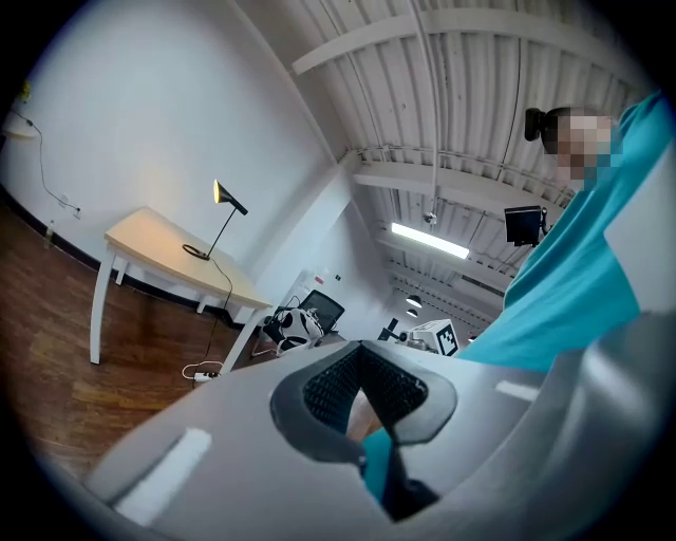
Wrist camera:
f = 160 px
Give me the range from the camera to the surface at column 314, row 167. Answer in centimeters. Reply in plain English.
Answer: Looking through the camera, the surface at column 314, row 167 is about 215.1 cm away.
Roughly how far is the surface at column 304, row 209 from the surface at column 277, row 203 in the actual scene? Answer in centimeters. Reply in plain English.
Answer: Between the surface at column 304, row 209 and the surface at column 277, row 203, the distance is 37.0 cm.
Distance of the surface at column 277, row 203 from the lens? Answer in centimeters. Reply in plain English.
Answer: The z-distance from the camera to the surface at column 277, row 203 is 191.2 cm.
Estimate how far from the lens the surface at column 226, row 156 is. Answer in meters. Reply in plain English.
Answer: From the viewpoint of this photo, the surface at column 226, row 156 is 1.318 m away.
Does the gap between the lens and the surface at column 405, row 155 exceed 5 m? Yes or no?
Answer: no
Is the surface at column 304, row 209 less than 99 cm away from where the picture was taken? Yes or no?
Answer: no
